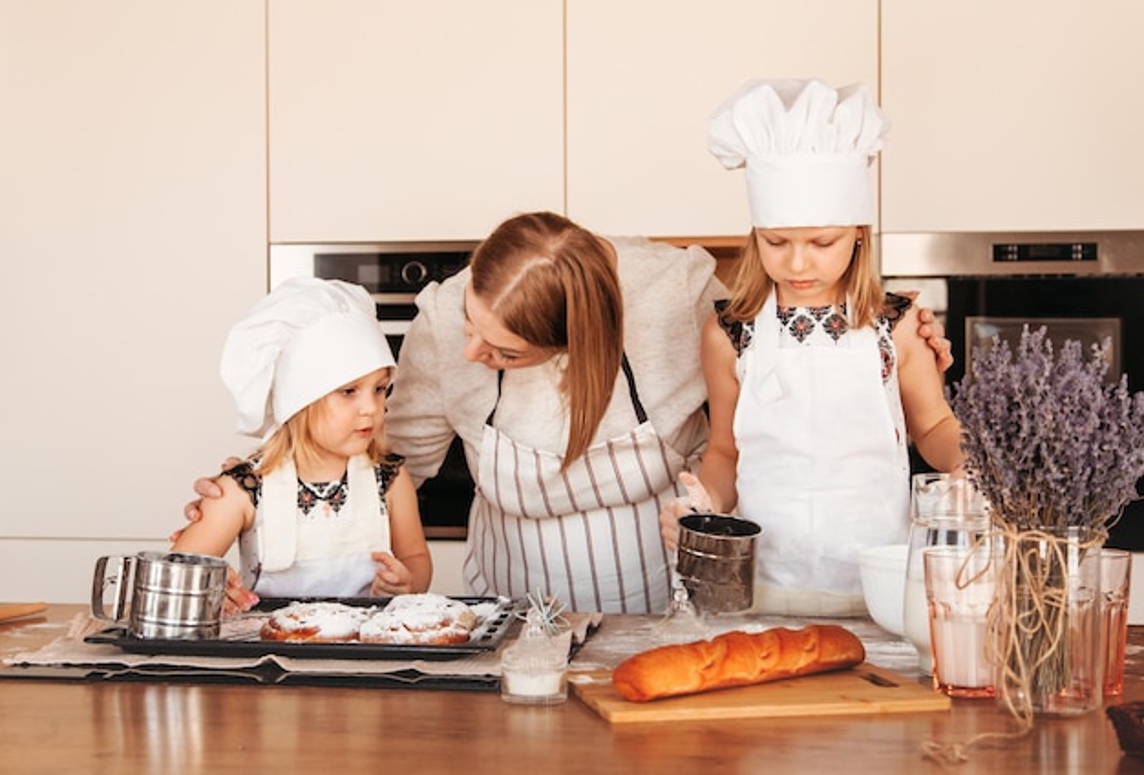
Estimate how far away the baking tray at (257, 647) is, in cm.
131.4
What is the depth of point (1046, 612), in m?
1.100
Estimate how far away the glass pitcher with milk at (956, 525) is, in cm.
125.1
